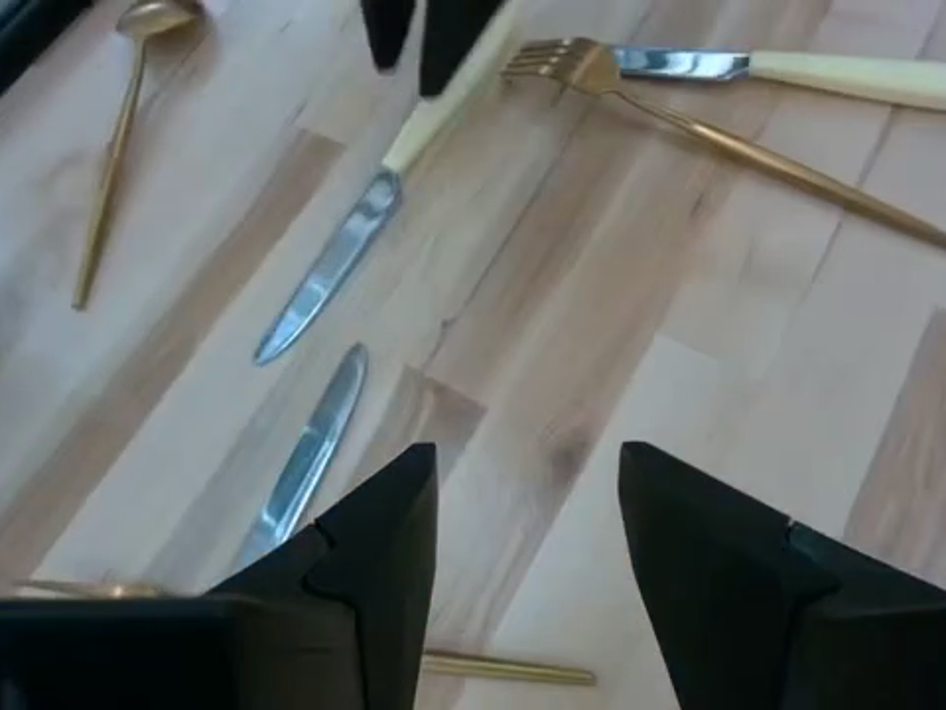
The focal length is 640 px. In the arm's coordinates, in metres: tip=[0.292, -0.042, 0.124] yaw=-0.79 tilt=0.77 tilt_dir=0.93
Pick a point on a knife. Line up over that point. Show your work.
Knife: pixel (909, 81)
Where the gripper would land: (554, 561)
Offset right in the image ≈ 0.162 m
Offset up in the image ≈ 0.190 m
Image right, in the arm's axes = (cos(yaw), sin(yaw)) = (cos(-0.79), sin(-0.79)) = (0.704, -0.710)
Image up, in the arm's axes = (-sin(yaw), cos(yaw)) = (0.710, 0.704)
Move = offset right * image right + offset up * image up = 0.162 * (0.704, -0.710) + 0.190 * (0.710, 0.704) = (0.249, 0.019) m
Target = tip + move = (0.292, -0.042) + (0.249, 0.019) = (0.541, -0.023) m
Distance to move = sqrt(0.249^2 + 0.019^2) = 0.250 m
Lined up to begin with (within 0.02 m)? 0.250 >= 0.02, so no
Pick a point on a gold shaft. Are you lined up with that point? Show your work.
Gold shaft: pixel (734, 146)
Where the gripper would land: (554, 561)
Offset right in the image ≈ 0.088 m
Offset up in the image ≈ 0.172 m
Image right, in the arm's axes = (cos(yaw), sin(yaw)) = (cos(-0.79), sin(-0.79)) = (0.704, -0.710)
Image up, in the arm's axes = (-sin(yaw), cos(yaw)) = (0.710, 0.704)
Move = offset right * image right + offset up * image up = 0.088 * (0.704, -0.710) + 0.172 * (0.710, 0.704) = (0.184, 0.059) m
Target = tip + move = (0.292, -0.042) + (0.184, 0.059) = (0.476, 0.017) m
Distance to move = sqrt(0.184^2 + 0.059^2) = 0.193 m
Lined up (within 0.02 m)? 0.193 >= 0.02, so no
